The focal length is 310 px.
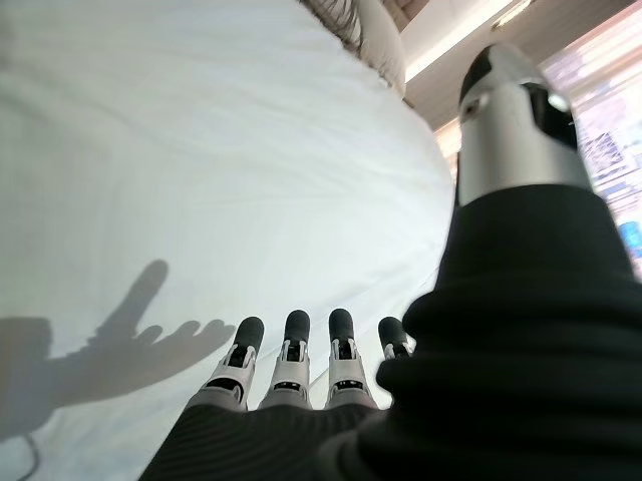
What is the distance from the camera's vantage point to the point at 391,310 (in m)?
0.43
